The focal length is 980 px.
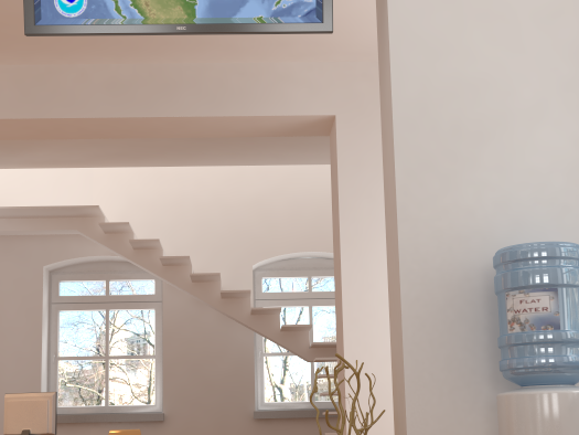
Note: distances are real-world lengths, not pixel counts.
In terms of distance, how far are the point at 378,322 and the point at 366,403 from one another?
0.56 metres

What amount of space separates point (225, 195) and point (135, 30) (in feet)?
21.4

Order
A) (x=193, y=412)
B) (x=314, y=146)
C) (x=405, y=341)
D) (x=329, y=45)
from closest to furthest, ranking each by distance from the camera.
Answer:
(x=405, y=341), (x=329, y=45), (x=314, y=146), (x=193, y=412)

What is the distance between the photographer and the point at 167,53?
6.89m

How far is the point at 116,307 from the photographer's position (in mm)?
10930

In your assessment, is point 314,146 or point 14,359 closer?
point 314,146

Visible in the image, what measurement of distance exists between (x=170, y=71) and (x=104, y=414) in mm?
4620

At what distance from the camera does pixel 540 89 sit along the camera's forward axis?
454 cm

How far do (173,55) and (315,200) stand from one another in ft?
14.1

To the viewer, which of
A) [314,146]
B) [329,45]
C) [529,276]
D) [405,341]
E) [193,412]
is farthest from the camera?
[193,412]

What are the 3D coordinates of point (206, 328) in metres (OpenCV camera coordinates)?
(-0.90, 1.21, 10.60)

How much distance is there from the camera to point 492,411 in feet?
13.8

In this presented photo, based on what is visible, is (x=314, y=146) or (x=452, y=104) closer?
(x=452, y=104)

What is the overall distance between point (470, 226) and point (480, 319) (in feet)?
1.37

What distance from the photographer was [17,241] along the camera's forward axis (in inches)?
422

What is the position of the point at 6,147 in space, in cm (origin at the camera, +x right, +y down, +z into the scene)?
(-259, -64, 894)

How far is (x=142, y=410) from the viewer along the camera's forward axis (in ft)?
35.1

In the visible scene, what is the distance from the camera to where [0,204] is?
35.4 ft

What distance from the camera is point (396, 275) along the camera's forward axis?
173 inches

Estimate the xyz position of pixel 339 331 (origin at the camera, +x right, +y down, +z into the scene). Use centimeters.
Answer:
(36, 82, 698)

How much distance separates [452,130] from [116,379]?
8.90 metres

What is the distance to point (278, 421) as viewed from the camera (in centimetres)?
1042
